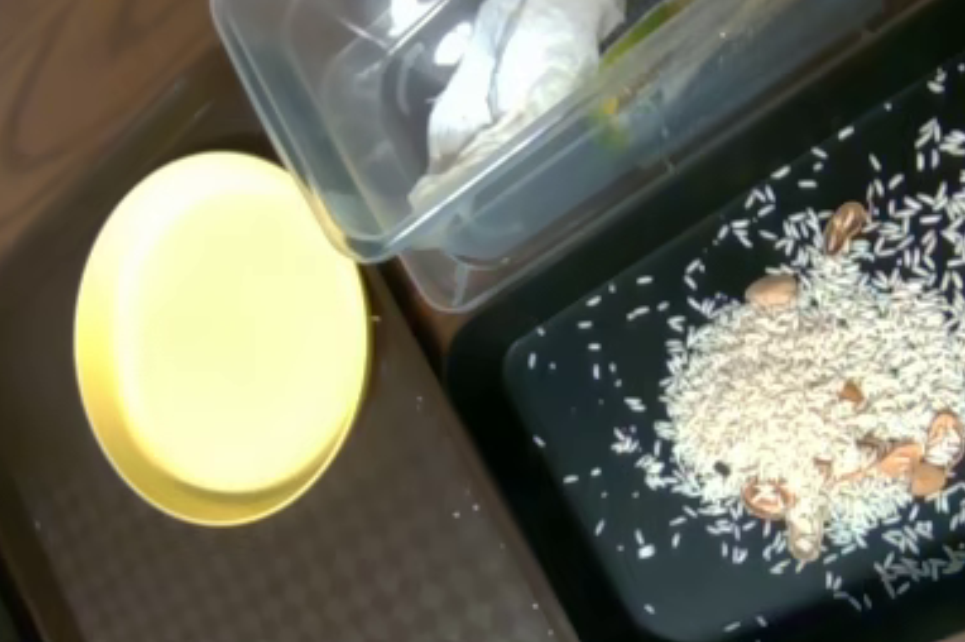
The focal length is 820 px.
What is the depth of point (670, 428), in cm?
34.1
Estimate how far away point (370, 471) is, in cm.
40.0
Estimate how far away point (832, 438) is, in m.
0.315
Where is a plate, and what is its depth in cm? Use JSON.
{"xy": [221, 296], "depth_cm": 42.5}
